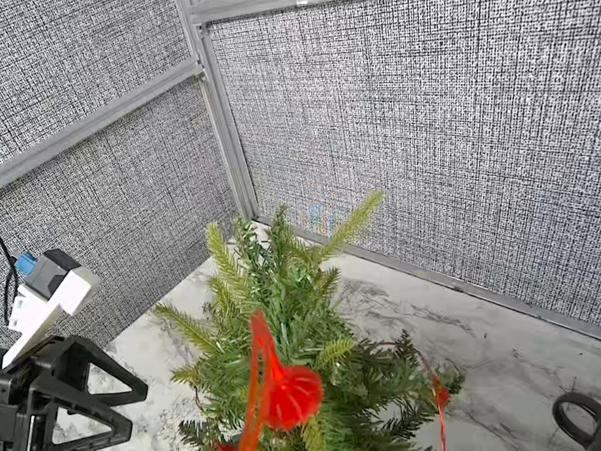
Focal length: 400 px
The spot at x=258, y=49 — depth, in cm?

~81.4 centimetres.

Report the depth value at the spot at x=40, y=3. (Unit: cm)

~65.3 centimetres.

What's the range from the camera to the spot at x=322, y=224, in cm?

~94.9 centimetres.

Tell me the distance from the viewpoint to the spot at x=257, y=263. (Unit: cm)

~32.7 centimetres.

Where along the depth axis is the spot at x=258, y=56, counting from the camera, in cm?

~82.4 centimetres.

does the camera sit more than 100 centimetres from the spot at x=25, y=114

Nope.

